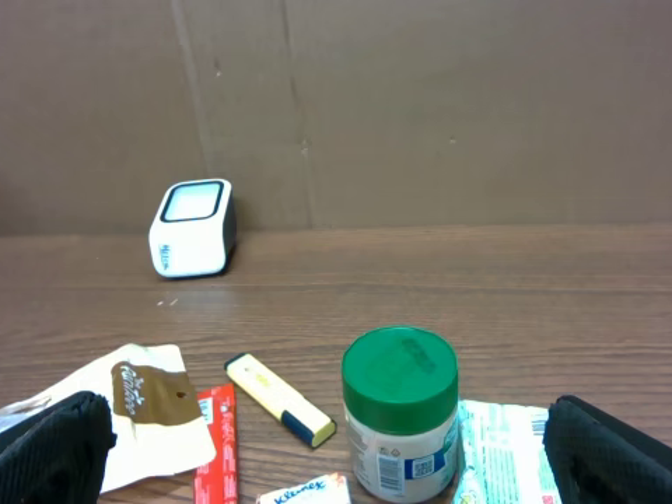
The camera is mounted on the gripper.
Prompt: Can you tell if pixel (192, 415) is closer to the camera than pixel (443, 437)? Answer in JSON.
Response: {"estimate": false}

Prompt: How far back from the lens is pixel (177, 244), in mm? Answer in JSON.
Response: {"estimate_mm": 532}

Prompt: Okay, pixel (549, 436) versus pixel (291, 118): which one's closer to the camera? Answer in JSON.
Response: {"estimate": "pixel (549, 436)"}

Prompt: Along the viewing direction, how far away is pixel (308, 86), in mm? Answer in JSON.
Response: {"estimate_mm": 572}

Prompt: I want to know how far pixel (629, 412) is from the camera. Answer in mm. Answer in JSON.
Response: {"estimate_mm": 310}

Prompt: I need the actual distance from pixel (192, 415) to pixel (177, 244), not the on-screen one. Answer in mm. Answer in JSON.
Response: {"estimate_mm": 249}

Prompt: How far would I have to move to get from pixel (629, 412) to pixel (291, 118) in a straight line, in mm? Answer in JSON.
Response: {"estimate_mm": 478}

